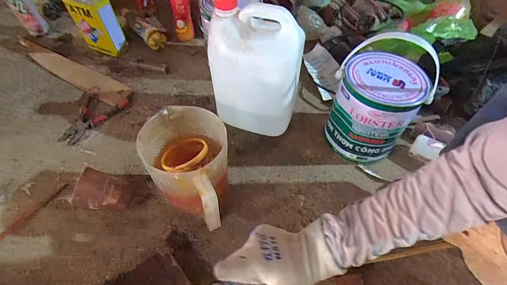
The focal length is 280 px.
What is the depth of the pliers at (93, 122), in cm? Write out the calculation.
Opposite edges: (61, 142), (131, 91)
True size across the line of sight ≈ 22.4 cm
Size in the image = √((131 − 61)² + (142 − 91)²) = 87 px
Distance = focal length × true size / size in the image = 280 × 22.4 / 87 = 72.1 cm
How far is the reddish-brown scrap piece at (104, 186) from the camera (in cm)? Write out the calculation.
Opposite edges: (73, 190), (131, 190)
True size across the line of sight ≈ 11.9 cm
Size in the image = 131 − 73 = 58 px
Distance = focal length × true size / size in the image = 280 × 11.9 / 58 = 57.4 cm
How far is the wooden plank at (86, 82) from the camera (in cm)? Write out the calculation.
Opposite edges: (29, 53), (123, 99)
True size across the line of sight ≈ 30.7 cm
Size in the image = √((123 − 29)² + (99 − 53)²) = 105 px
Distance = focal length × true size / size in the image = 280 × 30.7 / 105 = 81.9 cm
